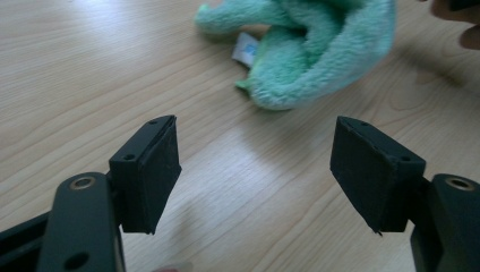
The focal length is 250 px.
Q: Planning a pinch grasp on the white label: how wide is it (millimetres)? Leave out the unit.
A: 16
